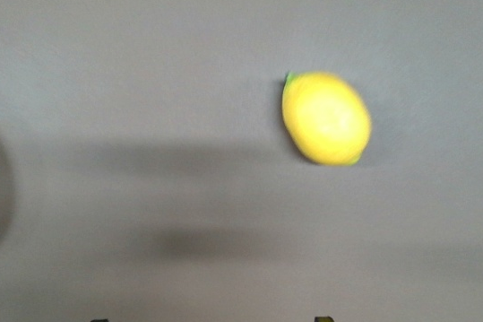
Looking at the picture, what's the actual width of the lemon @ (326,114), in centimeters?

6.6cm.

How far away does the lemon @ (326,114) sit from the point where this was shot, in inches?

10.2in.

